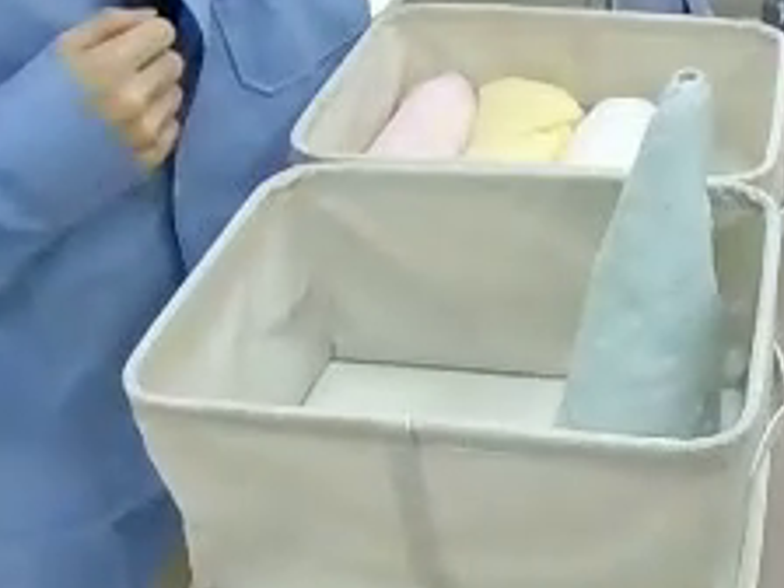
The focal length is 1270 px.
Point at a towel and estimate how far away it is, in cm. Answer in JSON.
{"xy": [526, 120], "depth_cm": 83.5}
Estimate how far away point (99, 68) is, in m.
0.573
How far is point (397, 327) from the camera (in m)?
0.755
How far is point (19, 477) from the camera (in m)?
0.727
